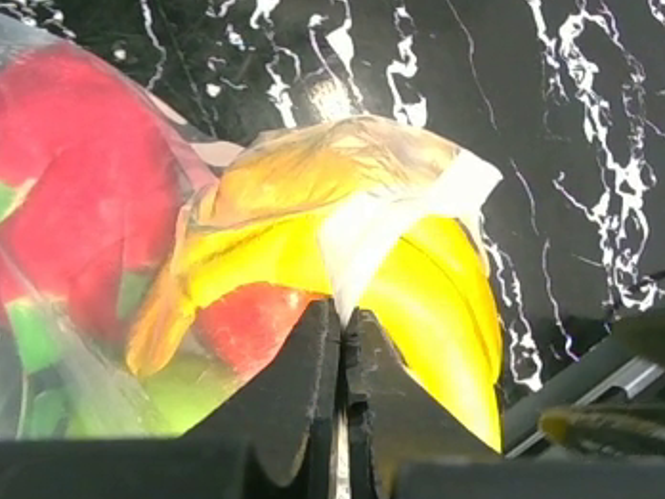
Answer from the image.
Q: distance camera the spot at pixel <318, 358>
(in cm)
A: ~11.3 cm
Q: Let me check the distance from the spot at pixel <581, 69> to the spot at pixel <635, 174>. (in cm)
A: ~8.8 cm
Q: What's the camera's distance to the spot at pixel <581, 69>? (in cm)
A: ~49.4 cm
